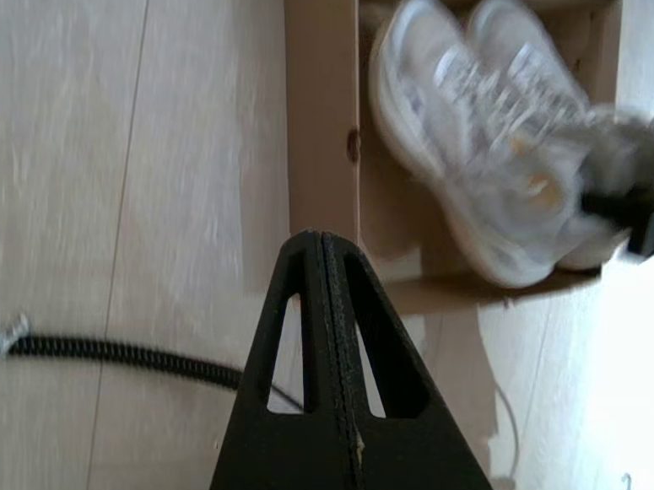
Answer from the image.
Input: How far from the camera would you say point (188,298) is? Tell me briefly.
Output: Close to 524 millimetres.
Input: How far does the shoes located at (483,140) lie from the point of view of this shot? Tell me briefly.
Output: 520 millimetres.
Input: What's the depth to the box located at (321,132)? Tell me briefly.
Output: 498 millimetres, roughly.
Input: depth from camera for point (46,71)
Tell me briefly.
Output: That's 437 millimetres.
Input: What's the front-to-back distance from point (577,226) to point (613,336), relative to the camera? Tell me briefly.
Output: Close to 384 millimetres.
